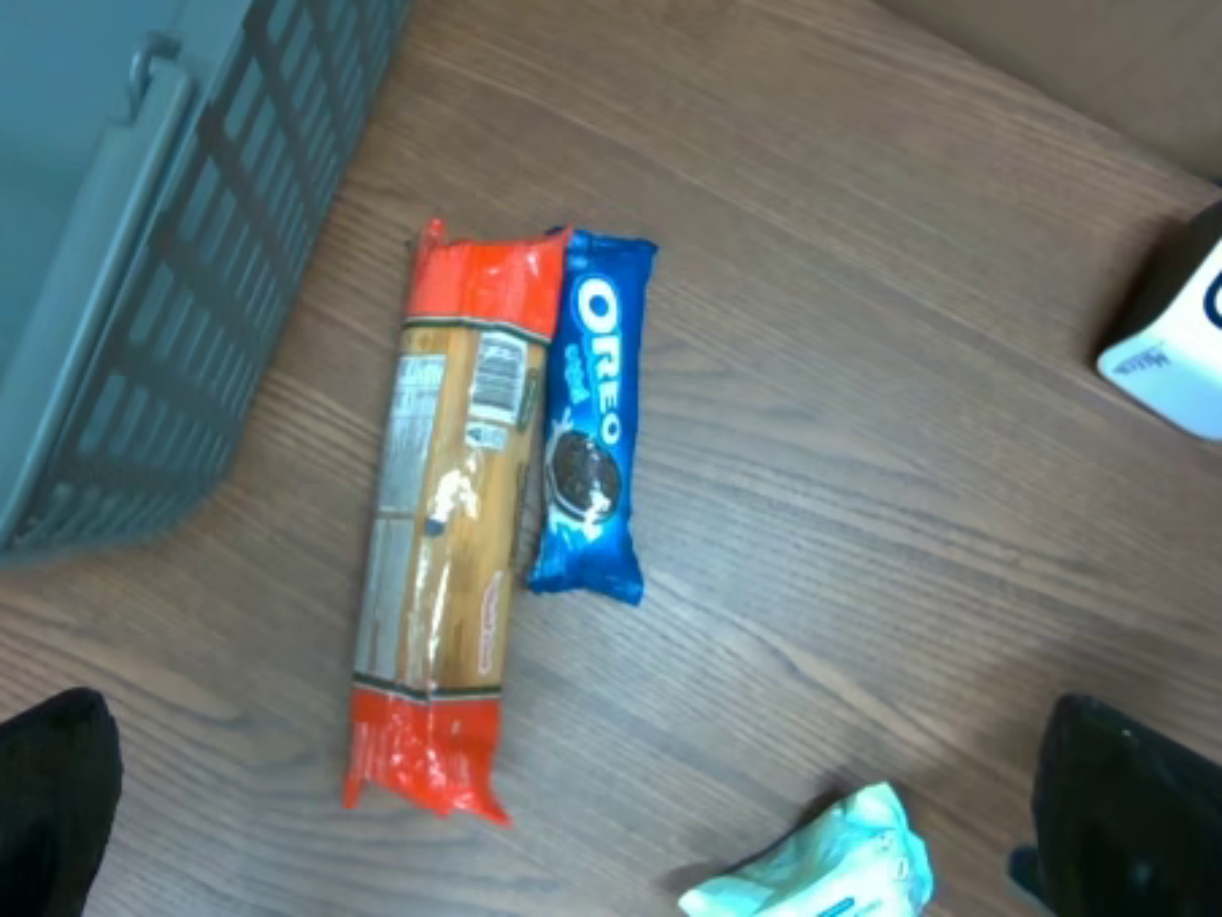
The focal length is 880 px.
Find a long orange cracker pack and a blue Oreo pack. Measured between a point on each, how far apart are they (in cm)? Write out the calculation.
Long orange cracker pack: at (487, 285), depth ≈ 44.2 cm
Blue Oreo pack: at (596, 350), depth ≈ 45.1 cm
Offset in the image plane ≈ 6.3 cm
Depth offset = 45.1 - 44.2 = 0.9 cm
Total distance = √(offset in the image plane² + depth offset²) = √(6.3² + 0.9²) = 6.4 cm
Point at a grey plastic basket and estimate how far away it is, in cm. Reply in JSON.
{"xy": [31, 131], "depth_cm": 47.2}
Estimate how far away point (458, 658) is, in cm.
41.7
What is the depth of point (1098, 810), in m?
0.079
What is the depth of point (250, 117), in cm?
29.0
